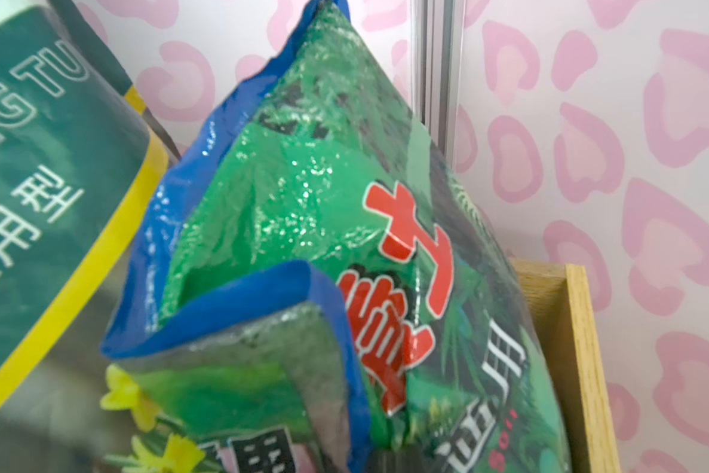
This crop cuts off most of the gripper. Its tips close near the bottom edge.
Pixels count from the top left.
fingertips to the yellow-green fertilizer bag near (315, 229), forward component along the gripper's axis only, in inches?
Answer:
0.8 inches.
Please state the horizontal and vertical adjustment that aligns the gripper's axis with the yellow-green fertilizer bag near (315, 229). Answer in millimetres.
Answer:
Left: 17 millimetres, then up: 50 millimetres.
